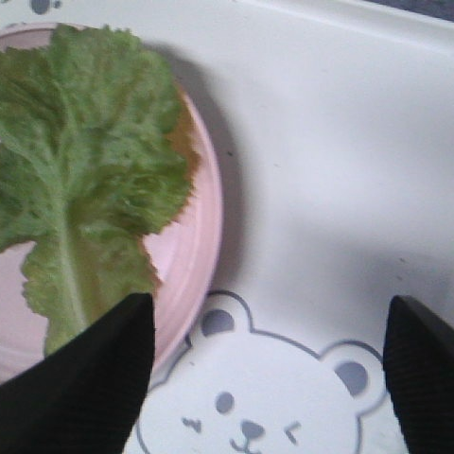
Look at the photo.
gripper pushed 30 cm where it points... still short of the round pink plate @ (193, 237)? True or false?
False.
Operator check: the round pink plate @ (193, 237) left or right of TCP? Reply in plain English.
My answer: left.
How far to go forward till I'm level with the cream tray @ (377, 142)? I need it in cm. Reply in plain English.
12.0 cm ahead.
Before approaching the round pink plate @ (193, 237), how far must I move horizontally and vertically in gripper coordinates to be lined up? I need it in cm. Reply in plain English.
The alignment correction needed for the round pink plate @ (193, 237) in the gripper's frame is 3.9 cm to the left and 2.7 cm down.
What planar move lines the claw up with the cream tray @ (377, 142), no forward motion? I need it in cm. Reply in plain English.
5.2 cm to the right and 2.2 cm up, then it's aligned.
